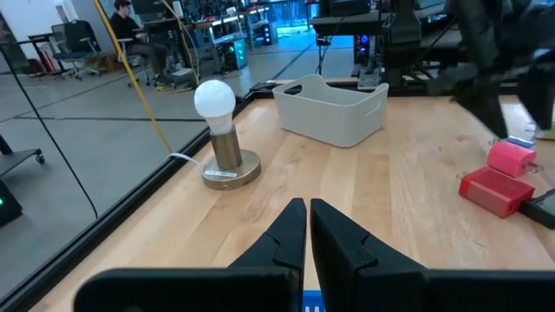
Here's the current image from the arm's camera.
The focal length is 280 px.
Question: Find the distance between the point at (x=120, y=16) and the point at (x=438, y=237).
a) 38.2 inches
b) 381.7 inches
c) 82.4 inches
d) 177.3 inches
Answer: d

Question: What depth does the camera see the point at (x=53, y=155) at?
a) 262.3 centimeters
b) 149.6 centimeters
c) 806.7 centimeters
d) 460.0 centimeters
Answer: a

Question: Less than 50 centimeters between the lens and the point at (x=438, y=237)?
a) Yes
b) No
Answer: a

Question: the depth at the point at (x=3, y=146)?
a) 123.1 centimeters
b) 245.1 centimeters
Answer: b

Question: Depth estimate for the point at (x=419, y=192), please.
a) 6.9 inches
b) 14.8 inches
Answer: b

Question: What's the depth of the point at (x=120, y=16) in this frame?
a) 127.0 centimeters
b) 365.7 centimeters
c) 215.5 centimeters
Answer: b

